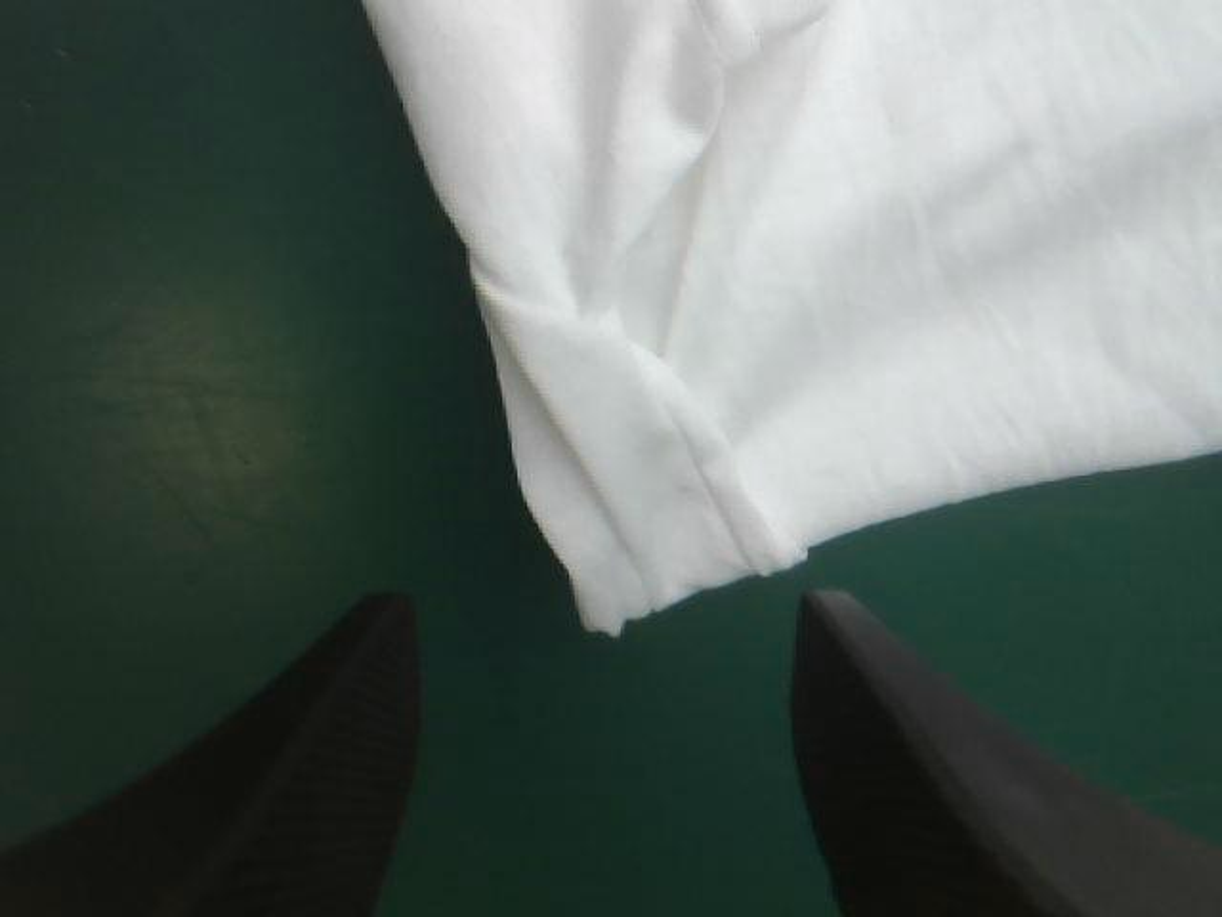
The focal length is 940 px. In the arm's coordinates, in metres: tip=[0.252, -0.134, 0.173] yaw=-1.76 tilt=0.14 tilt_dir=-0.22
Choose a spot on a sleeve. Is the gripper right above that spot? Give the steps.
Sleeve: pixel (562, 115)
Going straight down, the gripper lands at: (608, 494)
Offset right in the picture ≈ -0.006 m
Offset up in the picture ≈ 0.072 m
Picture right, in the arm's axes = (cos(yaw), sin(yaw)) = (cos(-1.76), sin(-1.76)) = (-0.188, -0.982)
Picture up, in the arm's axes = (-sin(yaw), cos(yaw)) = (0.982, -0.188)
Move = offset right × picture right + offset up × picture up = -0.006 × (-0.188, -0.982) + 0.072 × (0.982, -0.188) = (0.072, -0.008) m
Goal = tip + move = (0.252, -0.134) + (0.072, -0.008) = (0.324, -0.142) m
Length of the move = √(0.072² + (-0.008)²) = 0.072 m
Lined up (within 0.02 m)? 0.072 ≥ 0.02, so no
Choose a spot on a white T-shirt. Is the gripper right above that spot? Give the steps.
White T-shirt: pixel (829, 268)
Going straight down, the gripper lands at: (608, 494)
Offset right in the picture ≈ 0.049 m
Offset up in the picture ≈ 0.042 m
Picture right, in the arm's axes = (cos(yaw), sin(yaw)) = (cos(-1.76), sin(-1.76)) = (-0.188, -0.982)
Picture up, in the arm's axes = (-sin(yaw), cos(yaw)) = (0.982, -0.188)
Move = offset right × picture right + offset up × picture up = 0.049 × (-0.188, -0.982) + 0.042 × (0.982, -0.188) = (0.032, -0.056) m
Goal = tip + move = (0.252, -0.134) + (0.032, -0.056) = (0.284, -0.190) m
Length of the move = √(0.032² + (-0.056)²) = 0.064 m
Lined up (within 0.02 m)? 0.064 ≥ 0.02, so no
